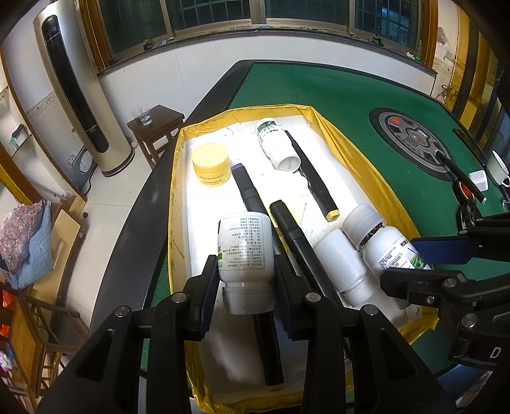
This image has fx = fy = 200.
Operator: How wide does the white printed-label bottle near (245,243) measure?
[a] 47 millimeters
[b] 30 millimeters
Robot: b
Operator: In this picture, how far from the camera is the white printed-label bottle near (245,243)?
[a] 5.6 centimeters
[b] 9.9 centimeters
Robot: b
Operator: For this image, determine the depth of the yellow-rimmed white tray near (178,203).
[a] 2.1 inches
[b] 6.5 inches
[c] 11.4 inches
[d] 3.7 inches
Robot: b
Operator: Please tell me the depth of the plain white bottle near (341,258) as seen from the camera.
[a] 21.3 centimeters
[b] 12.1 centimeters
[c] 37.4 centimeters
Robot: b
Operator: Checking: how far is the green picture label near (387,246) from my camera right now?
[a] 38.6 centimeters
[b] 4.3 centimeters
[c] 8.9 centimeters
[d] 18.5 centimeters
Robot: c
